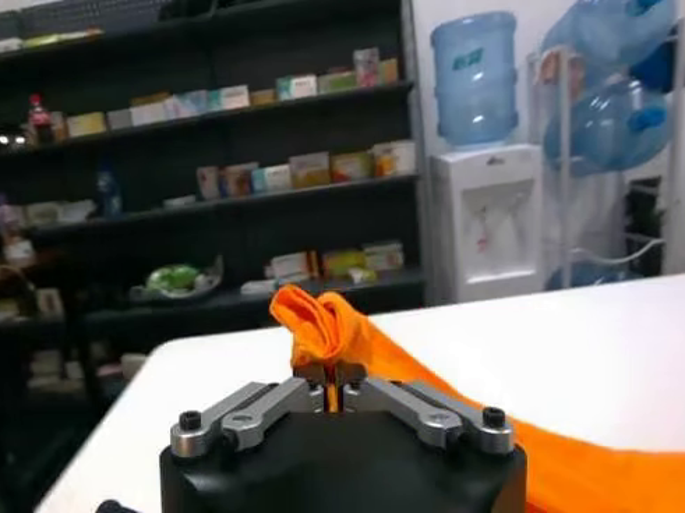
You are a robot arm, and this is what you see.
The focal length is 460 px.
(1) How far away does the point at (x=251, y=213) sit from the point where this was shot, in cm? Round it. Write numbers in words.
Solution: one hundred ninety centimetres
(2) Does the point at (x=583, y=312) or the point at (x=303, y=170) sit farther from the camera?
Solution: the point at (x=303, y=170)
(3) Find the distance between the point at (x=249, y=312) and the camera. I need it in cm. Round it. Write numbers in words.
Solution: one hundred ninety-seven centimetres
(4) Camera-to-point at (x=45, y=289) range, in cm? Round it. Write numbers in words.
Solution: one hundred eighty-two centimetres
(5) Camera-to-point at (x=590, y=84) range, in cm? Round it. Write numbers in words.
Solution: one hundred fifty-nine centimetres
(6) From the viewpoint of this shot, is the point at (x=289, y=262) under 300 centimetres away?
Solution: yep
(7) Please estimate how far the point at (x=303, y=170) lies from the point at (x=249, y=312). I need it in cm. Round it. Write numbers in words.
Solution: sixty-six centimetres
